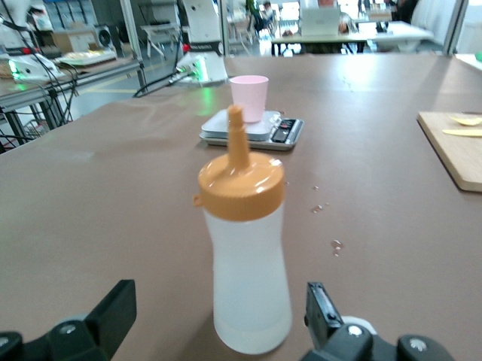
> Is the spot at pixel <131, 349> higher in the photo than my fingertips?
No.
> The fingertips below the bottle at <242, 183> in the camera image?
Yes.
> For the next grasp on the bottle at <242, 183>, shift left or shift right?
Right.
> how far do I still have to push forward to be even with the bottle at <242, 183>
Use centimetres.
~0.8 centimetres.
